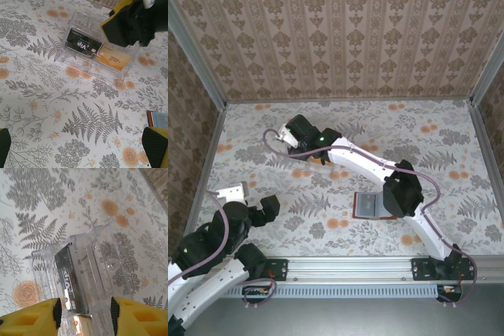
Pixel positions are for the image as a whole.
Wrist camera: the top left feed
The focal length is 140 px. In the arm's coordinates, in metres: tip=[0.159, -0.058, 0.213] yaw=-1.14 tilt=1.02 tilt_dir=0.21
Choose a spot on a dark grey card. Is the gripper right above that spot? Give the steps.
Dark grey card: at (81, 43)
Going straight down, the gripper lands at: (40, 152)
Error right in the image ≈ 0.071 m
Error up in the image ≈ 0.257 m
Image right, in the arm's axes = (cos(yaw), sin(yaw)) = (cos(-1.14), sin(-1.14)) = (0.418, -0.909)
Image up, in the arm's axes = (-sin(yaw), cos(yaw)) = (0.909, 0.418)
Move = error right * image right + error up * image up = 0.071 * (0.418, -0.909) + 0.257 * (0.909, 0.418) = (0.263, 0.043) m
New position = tip + move = (0.159, -0.058) + (0.263, 0.043) = (0.422, -0.015) m
Distance to move = sqrt(0.263^2 + 0.043^2) = 0.266 m
Lined up (within 0.02 m)? 0.266 >= 0.02, so no
